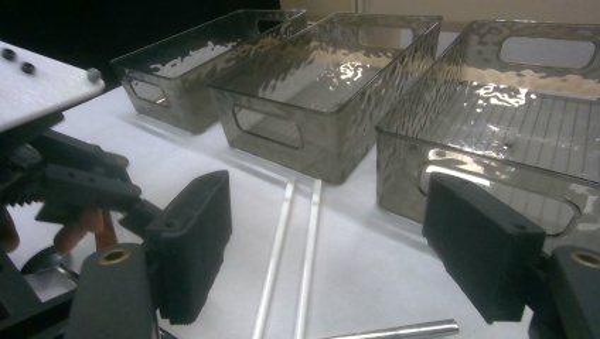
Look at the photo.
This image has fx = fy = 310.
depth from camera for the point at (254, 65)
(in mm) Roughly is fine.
354 millimetres.
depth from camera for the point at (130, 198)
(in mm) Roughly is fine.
184 millimetres.
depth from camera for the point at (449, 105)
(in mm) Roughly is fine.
357 millimetres.
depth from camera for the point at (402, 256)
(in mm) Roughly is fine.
218 millimetres.
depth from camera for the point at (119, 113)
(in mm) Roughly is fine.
462 millimetres.
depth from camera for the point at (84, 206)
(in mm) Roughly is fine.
176 millimetres.
